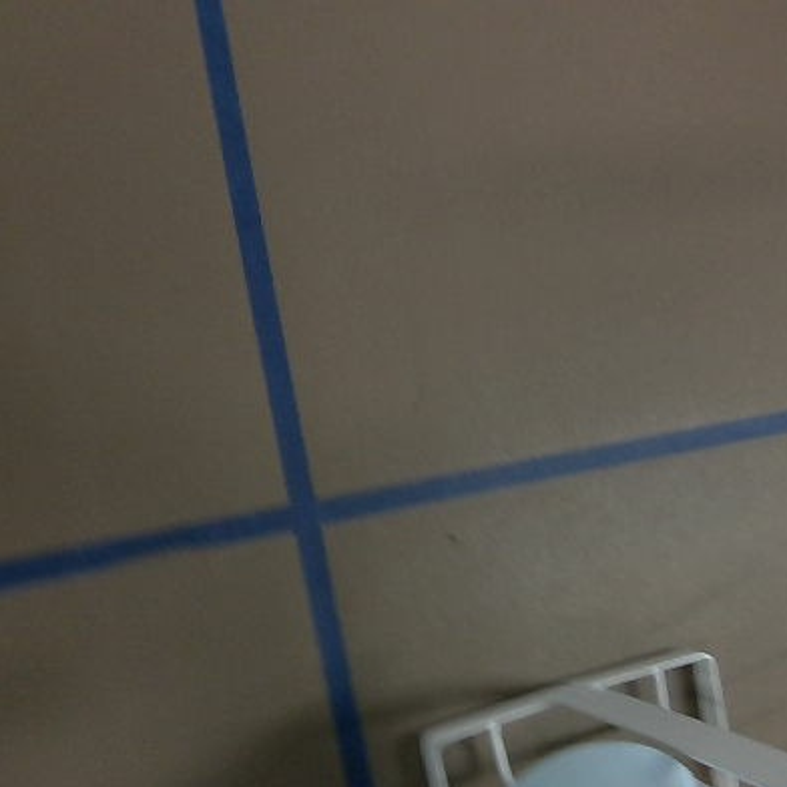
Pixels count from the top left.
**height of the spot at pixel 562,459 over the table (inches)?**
Measured up from the table, the spot at pixel 562,459 is at 0.0 in.

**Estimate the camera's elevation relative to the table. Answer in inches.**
The lens's height over the table is 13.8 in.

